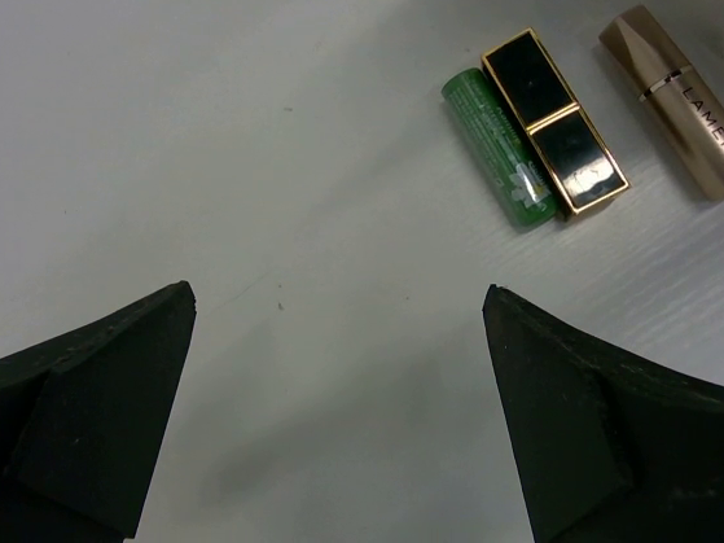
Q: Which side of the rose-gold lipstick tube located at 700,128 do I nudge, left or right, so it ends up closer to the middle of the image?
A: Right.
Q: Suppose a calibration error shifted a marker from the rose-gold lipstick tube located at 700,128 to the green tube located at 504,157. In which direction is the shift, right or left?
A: Left.
